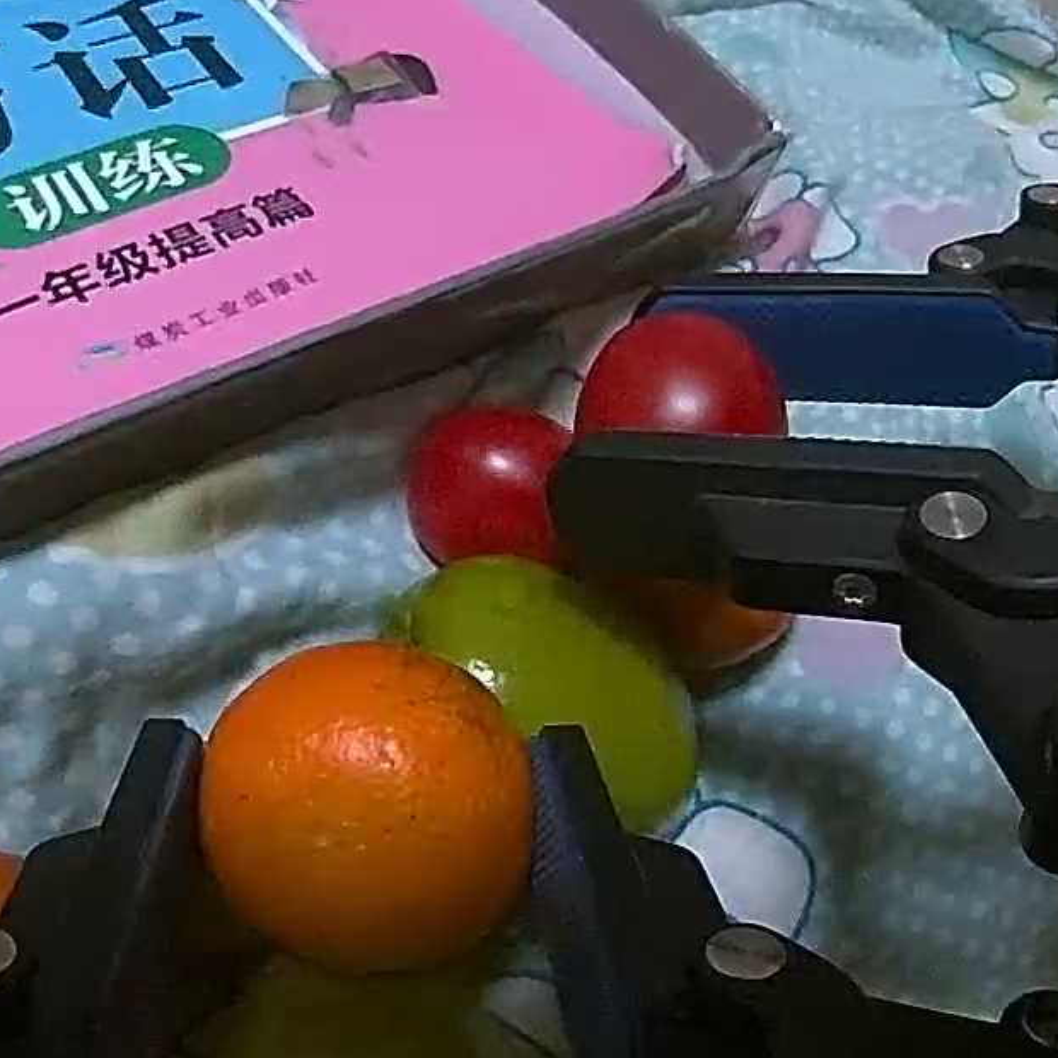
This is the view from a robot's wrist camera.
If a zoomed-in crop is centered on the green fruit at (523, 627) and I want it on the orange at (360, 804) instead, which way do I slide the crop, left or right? left
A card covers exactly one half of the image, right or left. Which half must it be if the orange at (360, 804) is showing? right
